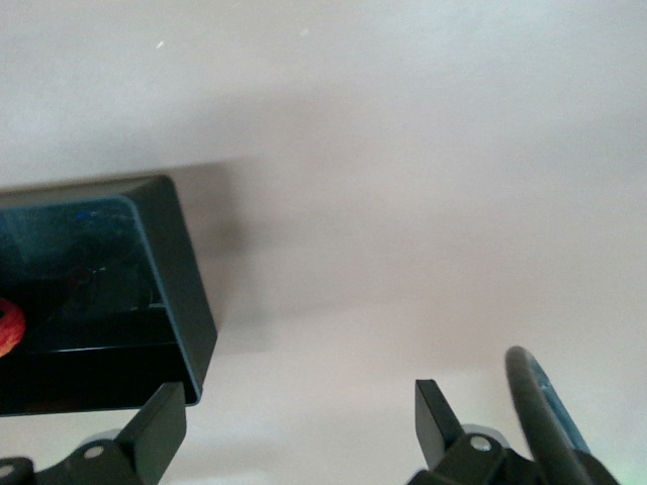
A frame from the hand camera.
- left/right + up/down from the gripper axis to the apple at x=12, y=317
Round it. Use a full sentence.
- To line the gripper up with the apple at x=12, y=317 in its own frame, it should move 35 centimeters to the left and 6 centimeters down.
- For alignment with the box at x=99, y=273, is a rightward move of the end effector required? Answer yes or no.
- No
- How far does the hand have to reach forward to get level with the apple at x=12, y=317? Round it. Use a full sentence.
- Along the gripper's pointing direction, the apple at x=12, y=317 lies ahead of the fingertips by 28 centimeters.
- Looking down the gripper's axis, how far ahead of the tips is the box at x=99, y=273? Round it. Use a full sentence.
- Moving straight along its axis, the tool tip reaches the level of the box at x=99, y=273 after 28 centimeters.
